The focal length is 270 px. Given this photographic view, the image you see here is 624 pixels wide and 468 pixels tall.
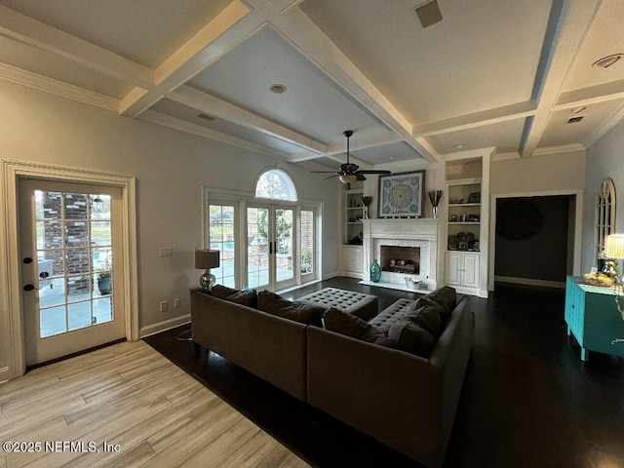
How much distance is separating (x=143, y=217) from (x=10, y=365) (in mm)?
1859

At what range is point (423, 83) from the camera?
2842 millimetres

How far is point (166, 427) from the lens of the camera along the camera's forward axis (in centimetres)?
196

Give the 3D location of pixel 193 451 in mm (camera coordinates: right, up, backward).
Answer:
(-779, -1433, -1752)

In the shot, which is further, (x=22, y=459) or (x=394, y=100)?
(x=394, y=100)

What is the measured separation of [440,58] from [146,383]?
4.02 m

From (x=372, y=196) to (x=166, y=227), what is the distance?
188 inches

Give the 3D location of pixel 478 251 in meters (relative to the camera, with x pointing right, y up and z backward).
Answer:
(3.49, -0.36, -5.59)

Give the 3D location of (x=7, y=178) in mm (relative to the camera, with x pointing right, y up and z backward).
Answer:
(-2863, 518, -2504)

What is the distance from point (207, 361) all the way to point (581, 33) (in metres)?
4.24

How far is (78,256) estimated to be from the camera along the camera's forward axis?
303 centimetres

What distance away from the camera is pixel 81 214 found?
3.04 m

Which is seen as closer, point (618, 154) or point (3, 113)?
point (3, 113)

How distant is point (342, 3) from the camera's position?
1.82 m

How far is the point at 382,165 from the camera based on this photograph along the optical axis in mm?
6520

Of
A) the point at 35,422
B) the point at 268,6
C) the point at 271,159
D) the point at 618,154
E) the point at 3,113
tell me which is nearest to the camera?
the point at 268,6

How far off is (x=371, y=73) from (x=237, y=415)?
130 inches

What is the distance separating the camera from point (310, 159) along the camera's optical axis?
225 inches

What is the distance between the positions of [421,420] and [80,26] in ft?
11.7

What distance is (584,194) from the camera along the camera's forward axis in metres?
4.90

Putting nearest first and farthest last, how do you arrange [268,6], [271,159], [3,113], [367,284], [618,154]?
[268,6] < [3,113] < [618,154] < [271,159] < [367,284]

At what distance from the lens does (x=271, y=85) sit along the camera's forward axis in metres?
2.83

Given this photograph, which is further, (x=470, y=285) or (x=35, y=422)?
(x=470, y=285)
